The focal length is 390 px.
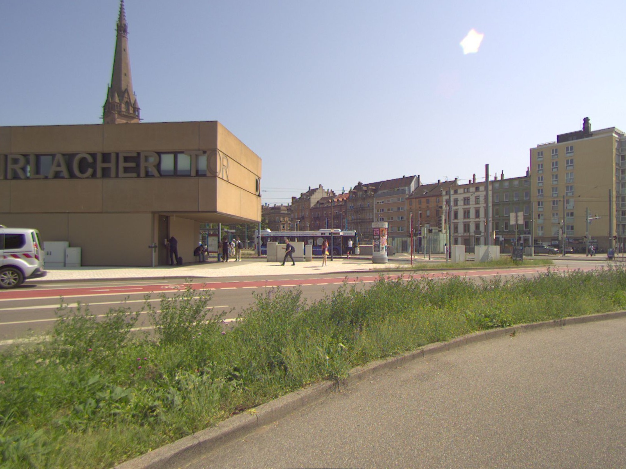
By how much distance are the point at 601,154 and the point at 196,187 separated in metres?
85.0

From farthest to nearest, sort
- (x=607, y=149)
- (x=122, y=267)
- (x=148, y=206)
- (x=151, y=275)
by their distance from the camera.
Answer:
(x=607, y=149) → (x=148, y=206) → (x=122, y=267) → (x=151, y=275)

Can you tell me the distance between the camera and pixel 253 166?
1106 inches

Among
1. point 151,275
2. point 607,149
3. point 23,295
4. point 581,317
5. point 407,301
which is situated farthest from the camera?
point 607,149

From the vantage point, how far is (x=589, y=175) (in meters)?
76.9

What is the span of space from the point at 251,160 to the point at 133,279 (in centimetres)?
1515

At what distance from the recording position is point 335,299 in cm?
578

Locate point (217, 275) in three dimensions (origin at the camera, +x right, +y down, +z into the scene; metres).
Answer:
(-4.00, 1.65, 16.32)

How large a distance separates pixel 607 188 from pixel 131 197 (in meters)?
86.7

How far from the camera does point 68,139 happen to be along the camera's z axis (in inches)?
848

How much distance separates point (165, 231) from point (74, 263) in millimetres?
4698

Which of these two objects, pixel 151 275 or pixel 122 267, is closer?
pixel 151 275

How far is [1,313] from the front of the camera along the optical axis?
765 cm

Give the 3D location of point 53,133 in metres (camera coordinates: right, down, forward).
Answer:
(-14.20, -5.35, 21.71)

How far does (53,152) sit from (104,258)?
630 cm

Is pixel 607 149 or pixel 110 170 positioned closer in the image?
pixel 110 170

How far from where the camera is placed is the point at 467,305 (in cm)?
665

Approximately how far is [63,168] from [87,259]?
5.02 metres

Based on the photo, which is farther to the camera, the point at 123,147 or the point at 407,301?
the point at 123,147

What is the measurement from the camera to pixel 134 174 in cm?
2114

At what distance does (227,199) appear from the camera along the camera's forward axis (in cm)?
2270

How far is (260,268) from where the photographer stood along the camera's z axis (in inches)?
795

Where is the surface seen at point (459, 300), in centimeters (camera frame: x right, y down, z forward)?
(269, 117, 696)
